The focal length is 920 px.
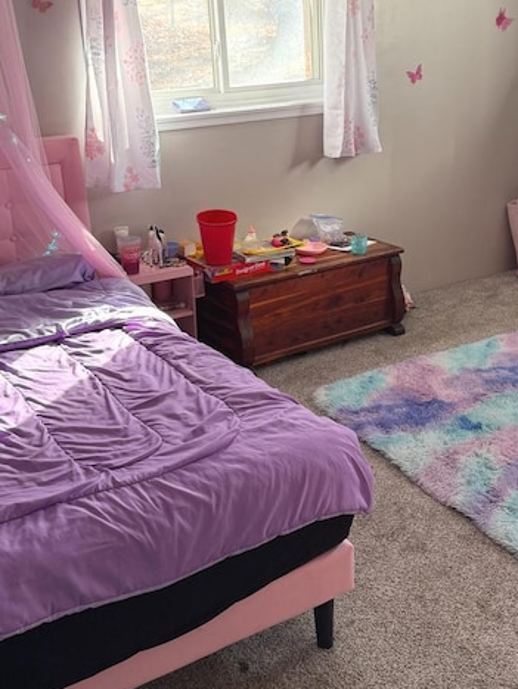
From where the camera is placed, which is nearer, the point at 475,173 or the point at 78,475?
the point at 78,475

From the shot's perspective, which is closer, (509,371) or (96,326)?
(96,326)

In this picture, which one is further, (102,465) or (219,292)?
(219,292)

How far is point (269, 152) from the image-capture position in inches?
179

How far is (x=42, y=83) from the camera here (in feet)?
12.8

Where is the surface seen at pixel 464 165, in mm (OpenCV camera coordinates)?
(1198, -1043, 5206)

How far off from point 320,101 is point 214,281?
1216mm

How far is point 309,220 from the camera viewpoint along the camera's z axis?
4.61 meters

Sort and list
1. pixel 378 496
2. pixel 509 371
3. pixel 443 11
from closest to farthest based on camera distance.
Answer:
pixel 378 496, pixel 509 371, pixel 443 11

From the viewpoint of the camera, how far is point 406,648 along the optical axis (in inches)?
99.8

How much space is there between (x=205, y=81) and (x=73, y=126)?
2.39 feet

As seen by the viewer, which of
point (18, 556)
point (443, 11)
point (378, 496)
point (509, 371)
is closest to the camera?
point (18, 556)

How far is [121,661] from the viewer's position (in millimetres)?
2190

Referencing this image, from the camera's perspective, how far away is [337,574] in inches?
97.7

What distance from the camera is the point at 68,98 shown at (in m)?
3.97

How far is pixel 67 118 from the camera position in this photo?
13.1 feet

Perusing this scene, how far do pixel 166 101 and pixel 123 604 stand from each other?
2790 millimetres

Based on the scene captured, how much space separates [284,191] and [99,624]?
2.94m

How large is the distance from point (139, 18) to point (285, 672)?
2796 mm

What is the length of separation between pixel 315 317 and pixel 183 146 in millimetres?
1018

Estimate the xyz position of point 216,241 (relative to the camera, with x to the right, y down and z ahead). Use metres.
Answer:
(-0.19, -0.47, 4.13)

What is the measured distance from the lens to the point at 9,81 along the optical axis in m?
3.32

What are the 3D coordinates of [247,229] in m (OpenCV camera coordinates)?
(-0.06, -0.58, 4.59)
